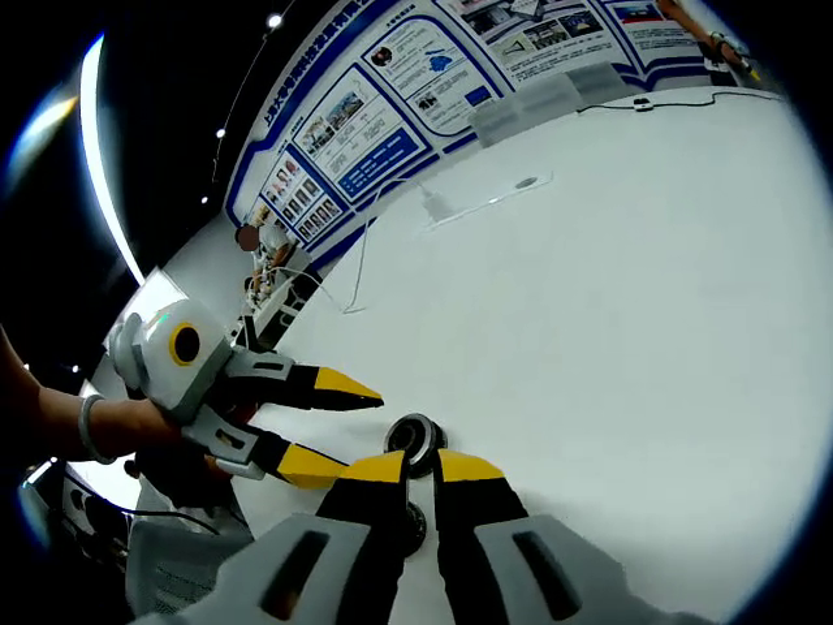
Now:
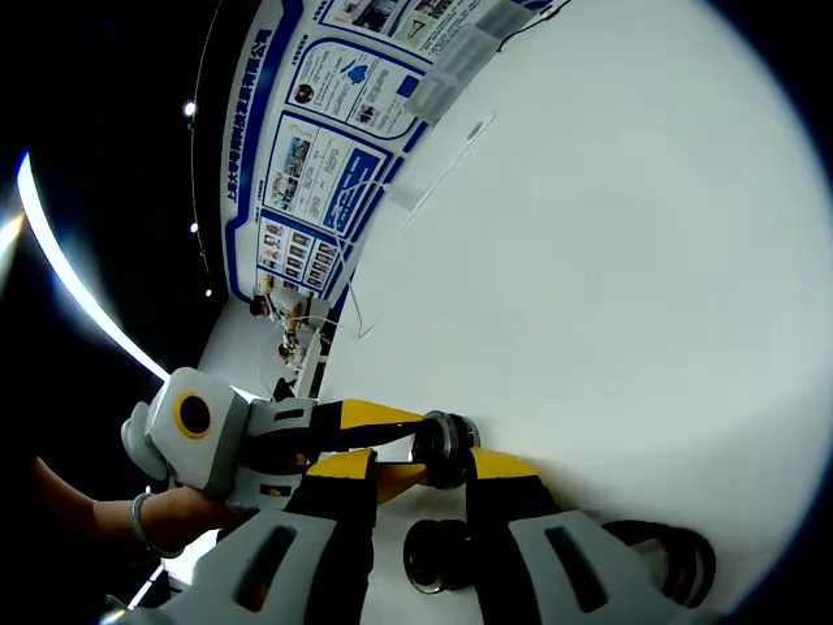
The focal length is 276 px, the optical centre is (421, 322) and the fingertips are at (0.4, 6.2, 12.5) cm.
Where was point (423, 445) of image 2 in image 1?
[403, 436]
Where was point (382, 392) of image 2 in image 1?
[348, 364]
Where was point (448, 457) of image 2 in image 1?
[424, 454]
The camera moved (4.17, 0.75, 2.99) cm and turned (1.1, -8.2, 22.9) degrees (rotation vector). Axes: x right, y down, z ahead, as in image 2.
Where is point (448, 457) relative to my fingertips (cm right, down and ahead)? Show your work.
In image 1: (424, 454)
Lens distortion: small
With the camera's turn undone = (424, 454) rotated by (-1.1, 8.2, -22.9) degrees = (517, 444)
Disparity in x = 517 - 448 = 69 px
Pixels from centre = 517 - 421 = 96 px
Depth = (focal length × move right - pixels from centre × move ahead) / disparity = (276 × 4.17 - 96 × 2.99) / 69 = (1150.92 - 287.04) / 69 = 863.88 / 69 = 12.5 cm
Right of the camera ≈ 1.4 cm
Down from the camera ≈ 6.7 cm
Offset = (right, down, depth) - fingertips = (1.4, 6.7, 12.5) - (0.4, 6.2, 12.5) = (1.0, 0.5, 0.0) cm
If I closed now, would that point be between the fingertips? yes
